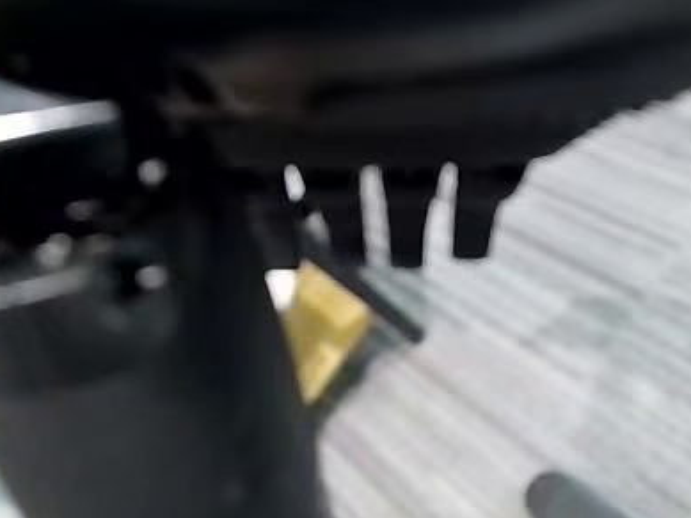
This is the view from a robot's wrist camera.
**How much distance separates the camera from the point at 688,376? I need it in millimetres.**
499 millimetres

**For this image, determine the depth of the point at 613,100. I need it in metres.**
0.053 metres

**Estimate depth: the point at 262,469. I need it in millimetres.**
61 millimetres

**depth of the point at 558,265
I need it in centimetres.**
61.5 centimetres

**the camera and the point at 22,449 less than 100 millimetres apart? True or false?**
true

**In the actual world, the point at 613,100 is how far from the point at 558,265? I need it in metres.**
0.607 metres

